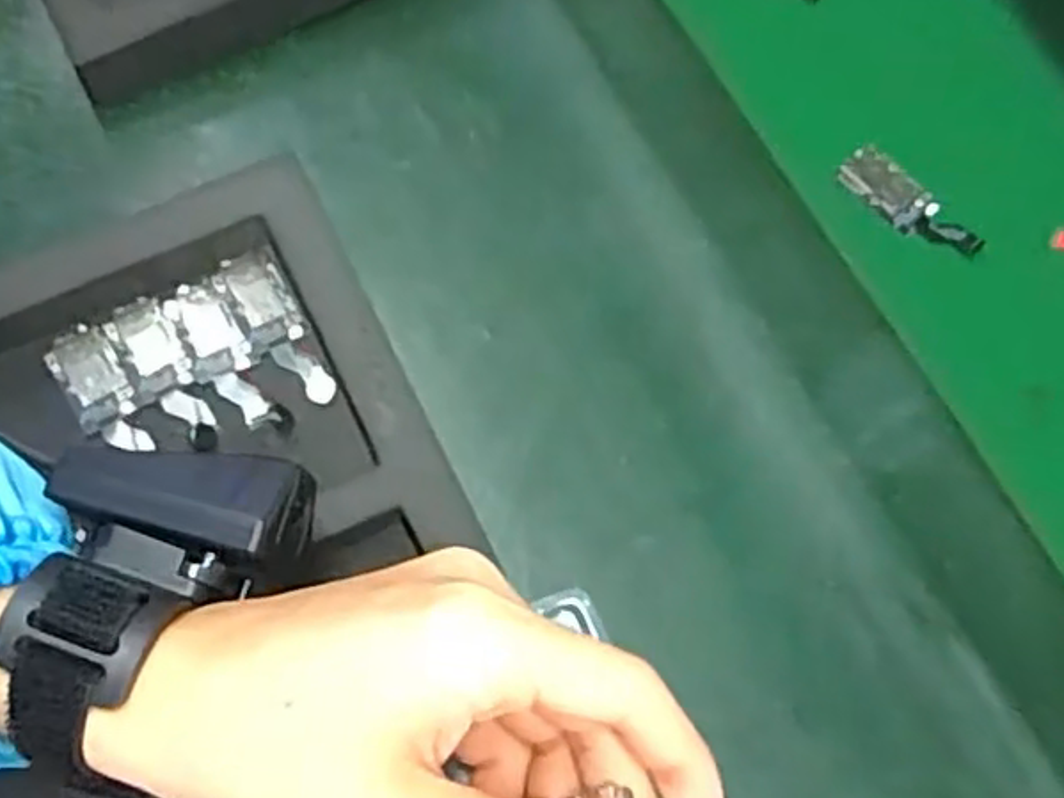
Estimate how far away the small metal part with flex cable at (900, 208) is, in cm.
41.5
